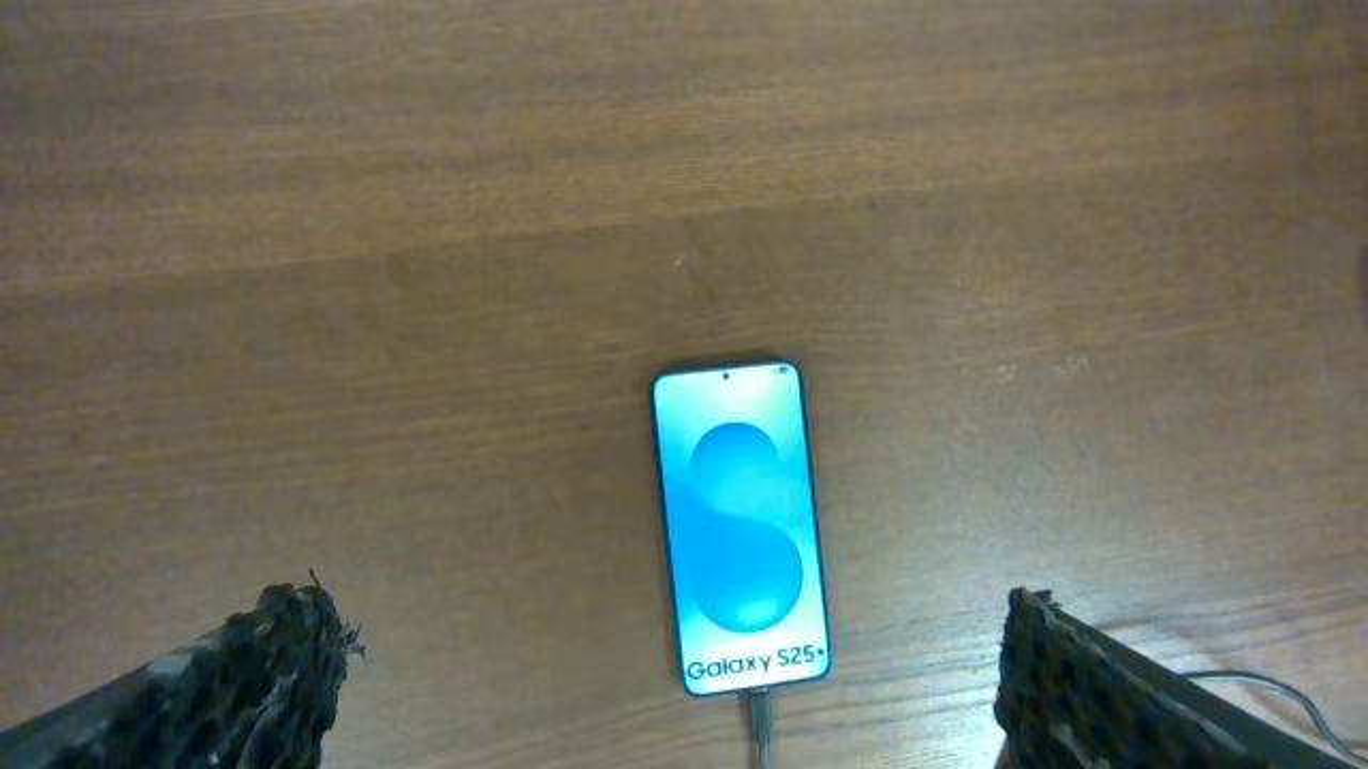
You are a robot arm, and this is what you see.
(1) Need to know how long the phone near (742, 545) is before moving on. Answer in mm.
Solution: About 157 mm
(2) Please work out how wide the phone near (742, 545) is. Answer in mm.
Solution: About 74 mm
